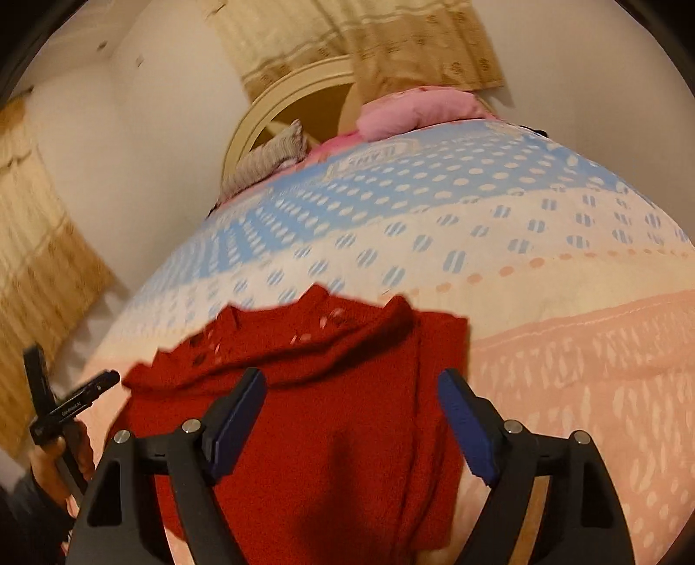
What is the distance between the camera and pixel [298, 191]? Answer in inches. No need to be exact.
I'd say 29 inches.
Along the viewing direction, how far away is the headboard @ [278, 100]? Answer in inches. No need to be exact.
It's roughly 49 inches from the lens.
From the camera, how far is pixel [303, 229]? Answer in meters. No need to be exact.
0.49 meters, roughly.
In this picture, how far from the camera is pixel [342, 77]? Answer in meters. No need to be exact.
It's 1.11 meters away.
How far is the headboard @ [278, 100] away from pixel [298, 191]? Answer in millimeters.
The distance is about 1066 millimeters.
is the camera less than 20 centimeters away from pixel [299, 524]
yes
